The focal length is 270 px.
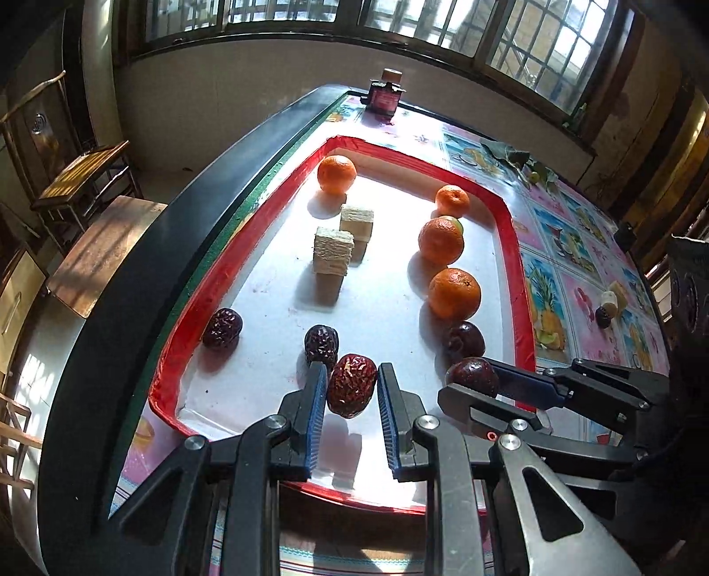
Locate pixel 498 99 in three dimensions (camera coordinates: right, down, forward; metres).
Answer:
(0.662, -0.903, 0.851)

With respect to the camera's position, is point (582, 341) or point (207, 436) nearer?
point (207, 436)

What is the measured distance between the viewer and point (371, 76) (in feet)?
2.915

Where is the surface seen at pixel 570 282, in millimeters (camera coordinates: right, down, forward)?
(271, -21, 258)

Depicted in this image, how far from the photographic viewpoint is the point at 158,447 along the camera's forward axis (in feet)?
0.344

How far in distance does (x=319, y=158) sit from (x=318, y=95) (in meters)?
0.308

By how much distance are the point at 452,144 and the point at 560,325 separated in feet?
1.158

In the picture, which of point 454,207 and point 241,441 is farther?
point 454,207

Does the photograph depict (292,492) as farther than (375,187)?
No

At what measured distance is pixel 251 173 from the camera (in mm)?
237

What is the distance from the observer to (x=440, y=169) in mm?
260

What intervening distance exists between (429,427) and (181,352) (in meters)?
0.123

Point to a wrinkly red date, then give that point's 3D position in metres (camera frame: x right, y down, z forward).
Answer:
[347,386], at (-0.002, 0.037, 0.114)

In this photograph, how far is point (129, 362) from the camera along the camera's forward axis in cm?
12.4

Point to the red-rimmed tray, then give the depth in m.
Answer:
(513, 250), 0.220 m

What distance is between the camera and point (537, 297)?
8.99 inches

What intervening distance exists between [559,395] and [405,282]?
132 mm

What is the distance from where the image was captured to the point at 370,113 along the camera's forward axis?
410 millimetres

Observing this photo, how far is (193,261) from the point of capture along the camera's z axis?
0.173 meters
